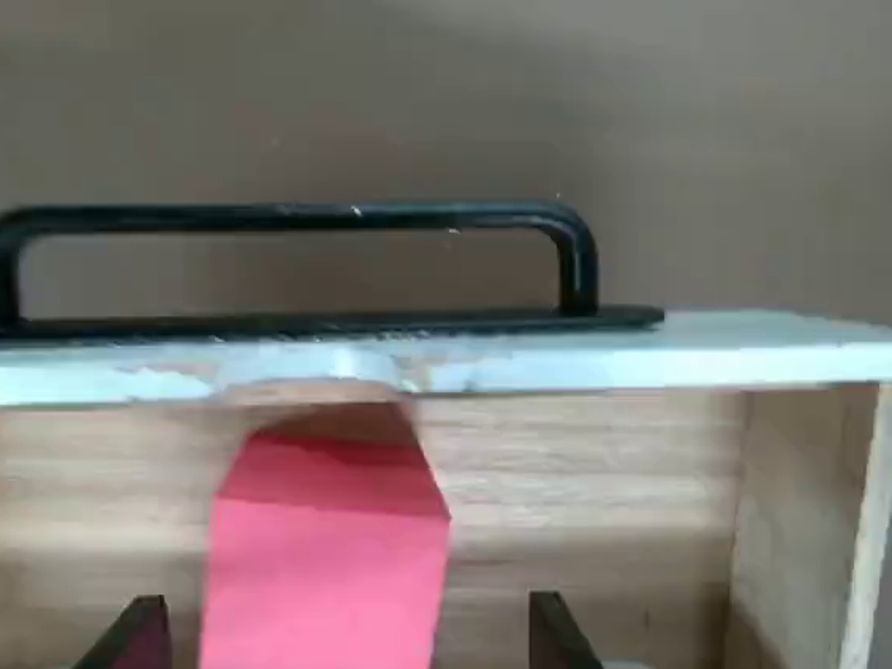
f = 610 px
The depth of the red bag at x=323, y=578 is 14.4cm.
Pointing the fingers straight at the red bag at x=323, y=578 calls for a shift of 0.7cm left and 1.0cm up.
